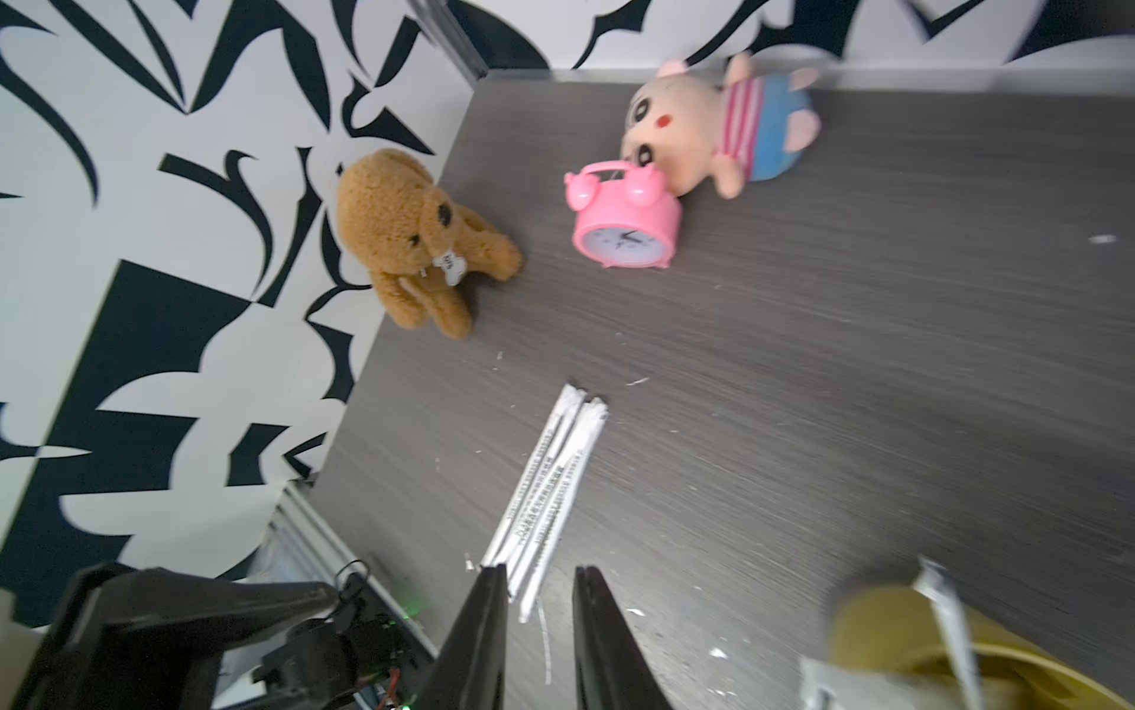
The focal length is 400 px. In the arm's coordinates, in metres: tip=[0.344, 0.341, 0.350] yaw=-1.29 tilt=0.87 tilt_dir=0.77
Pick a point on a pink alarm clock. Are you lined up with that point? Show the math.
Pink alarm clock: at (628, 210)
Going straight down, the gripper lands at: (549, 584)
Offset right in the picture ≈ -0.038 m (measured parallel to the ground, though from here the point appears right of the landing spot)
Offset up in the picture ≈ 0.242 m
Picture right, in the arm's axes = (cos(yaw), sin(yaw)) = (cos(-1.29), sin(-1.29)) = (0.277, -0.961)
Picture up, in the arm's axes = (-sin(yaw), cos(yaw)) = (0.961, 0.277)
Move = offset right × picture right + offset up × picture up = -0.038 × (0.277, -0.961) + 0.242 × (0.961, 0.277) = (0.222, 0.104) m
Target = tip + move = (0.344, 0.341) + (0.222, 0.104) = (0.566, 0.445) m
Length of the move = √(0.222² + 0.104²) = 0.245 m
Lined up (within 0.02 m)? 0.245 ≥ 0.02, so no
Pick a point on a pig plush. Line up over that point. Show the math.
Pig plush: at (735, 134)
Going straight down, the gripper lands at: (549, 584)
Offset right in the picture ≈ 0.055 m
Offset up in the picture ≈ 0.304 m
Picture right, in the arm's axes = (cos(yaw), sin(yaw)) = (cos(-1.29), sin(-1.29)) = (0.277, -0.961)
Picture up, in the arm's axes = (-sin(yaw), cos(yaw)) = (0.961, 0.277)
Move = offset right × picture right + offset up × picture up = 0.055 × (0.277, -0.961) + 0.304 × (0.961, 0.277) = (0.307, 0.031) m
Target = tip + move = (0.344, 0.341) + (0.307, 0.031) = (0.651, 0.372) m
Length of the move = √(0.307² + 0.031²) = 0.309 m
Lined up before moving (within 0.02 m)? 0.309 ≥ 0.02, so no
